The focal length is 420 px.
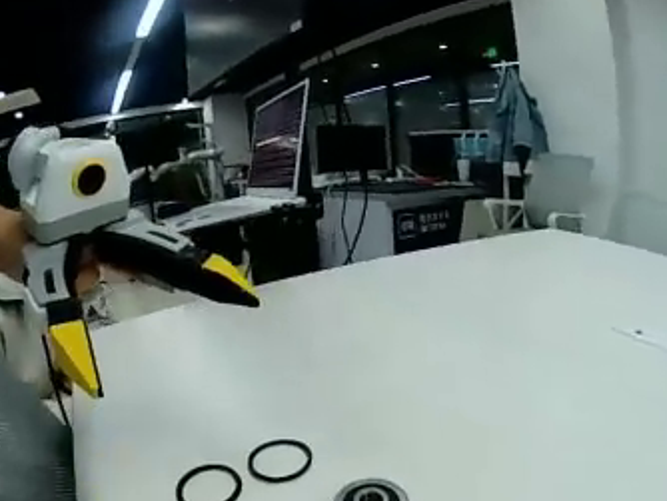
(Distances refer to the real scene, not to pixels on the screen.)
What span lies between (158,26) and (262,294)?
151.69 inches

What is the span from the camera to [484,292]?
0.59 meters

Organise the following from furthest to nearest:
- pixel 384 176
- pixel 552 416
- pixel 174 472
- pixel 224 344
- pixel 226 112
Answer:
pixel 226 112, pixel 384 176, pixel 224 344, pixel 552 416, pixel 174 472

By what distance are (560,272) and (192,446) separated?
656mm

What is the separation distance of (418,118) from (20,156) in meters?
3.95

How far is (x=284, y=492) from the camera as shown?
0.23 metres

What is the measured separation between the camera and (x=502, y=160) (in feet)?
7.50

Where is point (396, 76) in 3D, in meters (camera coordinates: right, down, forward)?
(0.622, -1.748, 3.942)

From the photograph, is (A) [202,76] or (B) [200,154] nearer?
(A) [202,76]

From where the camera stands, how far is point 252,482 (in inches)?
9.38

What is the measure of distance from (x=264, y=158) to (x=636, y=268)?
0.84 metres

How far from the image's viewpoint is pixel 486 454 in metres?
0.25

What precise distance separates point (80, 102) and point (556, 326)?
209.51 inches

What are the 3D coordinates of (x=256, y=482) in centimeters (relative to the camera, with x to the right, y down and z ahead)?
(-4.9, 14.6, 23.8)

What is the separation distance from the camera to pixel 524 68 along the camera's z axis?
2228 mm

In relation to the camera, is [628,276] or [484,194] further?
[484,194]

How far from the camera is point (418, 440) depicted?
0.896 feet

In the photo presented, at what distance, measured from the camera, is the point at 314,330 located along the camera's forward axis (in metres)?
0.48

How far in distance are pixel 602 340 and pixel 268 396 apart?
37.1 cm

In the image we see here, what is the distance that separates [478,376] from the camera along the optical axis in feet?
1.16

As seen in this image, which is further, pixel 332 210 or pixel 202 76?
pixel 332 210

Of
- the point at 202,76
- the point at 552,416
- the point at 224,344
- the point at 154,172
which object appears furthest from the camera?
the point at 154,172

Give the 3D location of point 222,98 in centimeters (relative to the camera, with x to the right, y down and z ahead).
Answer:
(-134.0, -196.0, 498.9)
